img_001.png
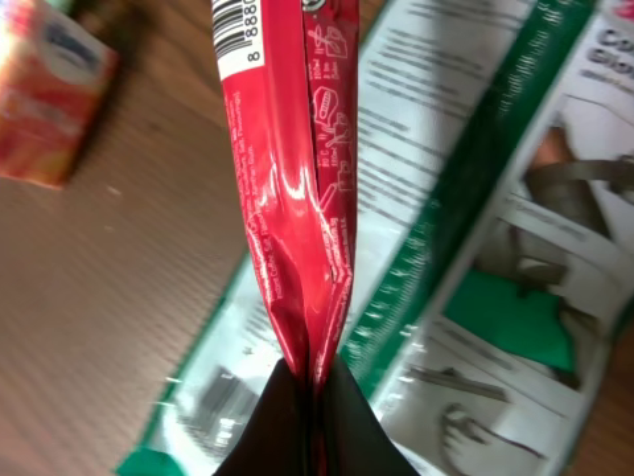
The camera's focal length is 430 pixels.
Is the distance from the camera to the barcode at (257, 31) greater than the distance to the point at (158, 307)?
Nope.
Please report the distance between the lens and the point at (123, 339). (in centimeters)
18.8
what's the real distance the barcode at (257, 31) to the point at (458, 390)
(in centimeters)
12.7
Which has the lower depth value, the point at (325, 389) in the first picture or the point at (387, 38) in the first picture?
point at (325, 389) in the first picture
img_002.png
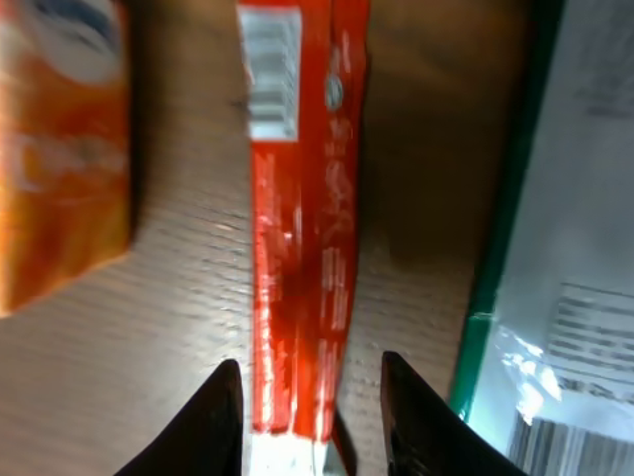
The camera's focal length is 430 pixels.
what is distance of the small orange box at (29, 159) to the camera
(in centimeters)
8.3
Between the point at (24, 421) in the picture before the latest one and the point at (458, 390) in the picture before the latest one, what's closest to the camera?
point at (458, 390) in the picture before the latest one
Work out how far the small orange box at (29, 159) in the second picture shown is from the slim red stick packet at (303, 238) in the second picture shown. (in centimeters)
6.5
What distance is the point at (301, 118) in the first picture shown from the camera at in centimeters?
8.2
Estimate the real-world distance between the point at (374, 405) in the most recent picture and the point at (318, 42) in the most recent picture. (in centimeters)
10.6
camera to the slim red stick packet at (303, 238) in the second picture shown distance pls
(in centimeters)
11.5
